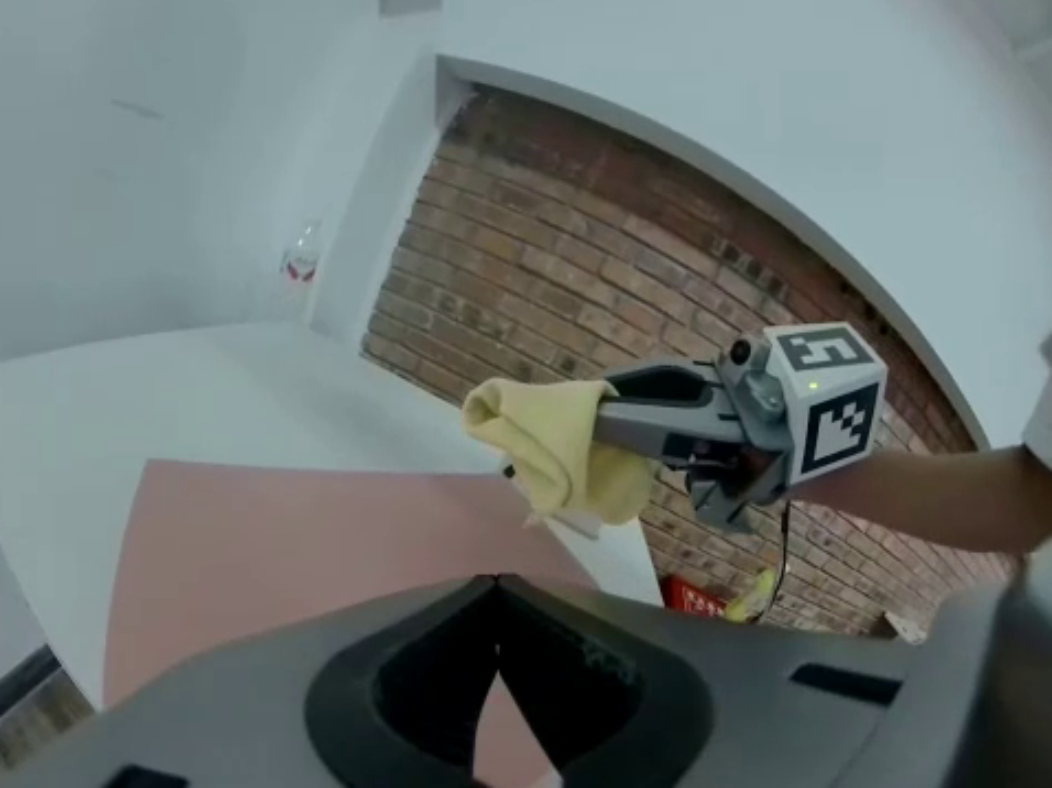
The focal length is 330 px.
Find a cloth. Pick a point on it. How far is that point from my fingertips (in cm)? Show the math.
Where the fingertips would meet: pixel (514, 570), depth ≈ 11.0 cm
Cloth: pixel (542, 423), depth ≈ 20.3 cm
Ahead = object depth - fingertip depth = 20.3 - 11.0 = 9.3 cm
Right of the fingertips ≈ 2.3 cm
Down from the fingertips ≈ -4.9 cm
Straight-line distance = √(ahead² + right² + down²) = √(9.3² + 2.3² + (-4.9)²) = 10.8 cm
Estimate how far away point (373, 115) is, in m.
0.500
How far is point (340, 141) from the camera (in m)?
0.520
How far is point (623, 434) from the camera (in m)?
0.197
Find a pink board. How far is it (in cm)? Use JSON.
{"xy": [227, 553], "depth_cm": 15.0}
